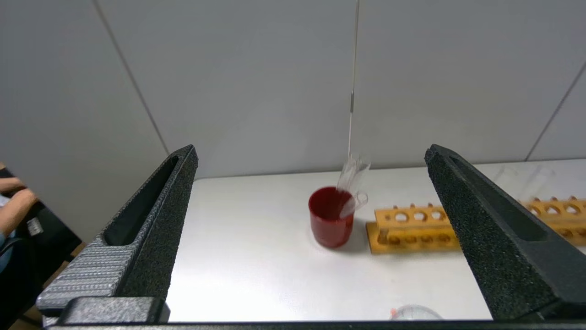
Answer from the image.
Can you estimate how long the dark red cup is?
=> 11.1 cm.
10 cm wide hole, the dark red cup pass or not
(yes/no)
=> Yes.
